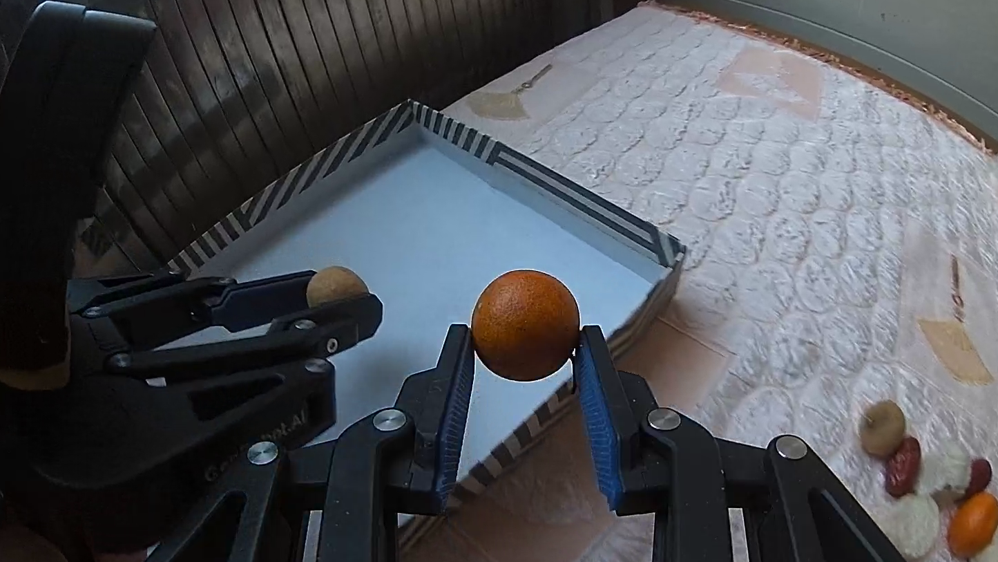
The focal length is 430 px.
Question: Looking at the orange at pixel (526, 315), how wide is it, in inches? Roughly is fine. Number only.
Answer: 1

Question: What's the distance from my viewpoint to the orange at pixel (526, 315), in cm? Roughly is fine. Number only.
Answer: 11

